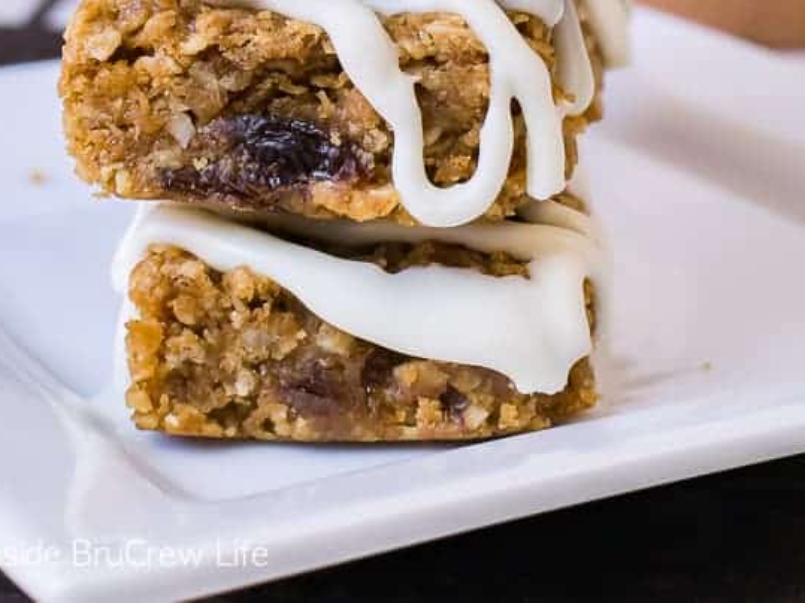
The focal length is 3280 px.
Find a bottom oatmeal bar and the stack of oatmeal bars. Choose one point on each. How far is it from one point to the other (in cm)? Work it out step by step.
Bottom oatmeal bar: pixel (317, 348), depth: about 34.3 cm
Stack of oatmeal bars: pixel (366, 30), depth: about 32.9 cm
Difference in the image plane: about 3.4 cm
Depth difference = 34.3 - 32.9 = 1.4 cm
Distance = sqrt(difference in the image plane^2 + depth difference^2) = sqrt(3.4^2 + 1.4^2) = 3.7 cm
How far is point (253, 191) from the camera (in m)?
0.34
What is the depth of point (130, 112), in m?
0.34
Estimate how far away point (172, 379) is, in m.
0.34
